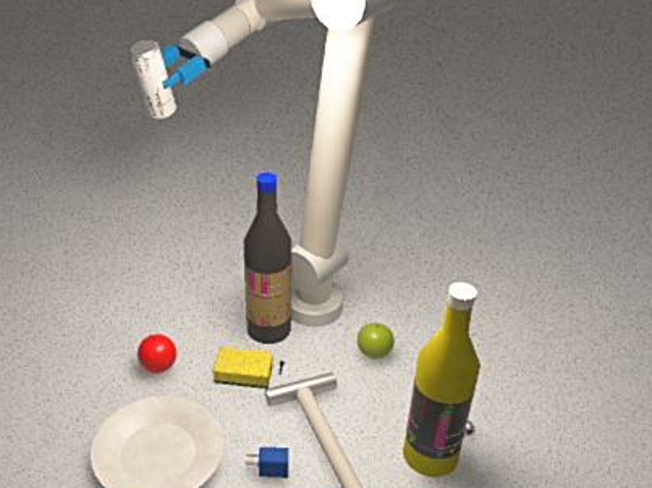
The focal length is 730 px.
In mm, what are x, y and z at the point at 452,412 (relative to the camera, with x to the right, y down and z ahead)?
(157, 214, 942)

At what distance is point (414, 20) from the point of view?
2.492 meters

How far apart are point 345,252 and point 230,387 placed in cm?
29.4

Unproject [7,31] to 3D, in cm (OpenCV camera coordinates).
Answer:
(-108.7, -72.9, 240.2)

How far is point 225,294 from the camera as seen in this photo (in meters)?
1.316

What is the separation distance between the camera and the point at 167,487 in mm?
966

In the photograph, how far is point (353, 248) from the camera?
4.749ft

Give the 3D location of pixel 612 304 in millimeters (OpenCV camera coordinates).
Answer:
(489, 107, 1338)

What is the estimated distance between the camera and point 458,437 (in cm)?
98.1

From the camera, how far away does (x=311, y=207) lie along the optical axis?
1.134 meters

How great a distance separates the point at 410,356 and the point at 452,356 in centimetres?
31.1

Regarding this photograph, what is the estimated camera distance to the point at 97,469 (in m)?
0.971

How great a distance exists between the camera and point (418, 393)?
953 mm

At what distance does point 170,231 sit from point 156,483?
61.8cm

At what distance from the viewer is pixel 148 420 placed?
106.0 cm
